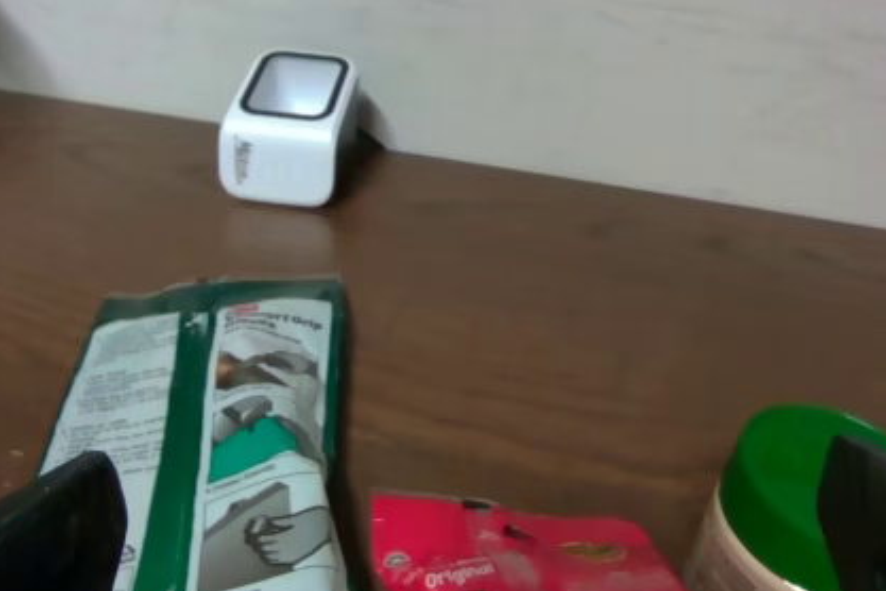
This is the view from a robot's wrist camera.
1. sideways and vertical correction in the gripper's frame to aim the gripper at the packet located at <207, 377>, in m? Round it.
left 0.12, down 0.11
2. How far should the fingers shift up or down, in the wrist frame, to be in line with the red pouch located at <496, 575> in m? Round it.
down 0.12
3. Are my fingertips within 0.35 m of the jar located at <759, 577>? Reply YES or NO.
YES
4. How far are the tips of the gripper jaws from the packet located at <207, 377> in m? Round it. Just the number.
0.25
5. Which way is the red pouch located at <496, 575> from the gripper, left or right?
right
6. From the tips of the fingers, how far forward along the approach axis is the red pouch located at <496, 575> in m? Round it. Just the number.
0.09
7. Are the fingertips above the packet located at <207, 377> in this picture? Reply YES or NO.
NO
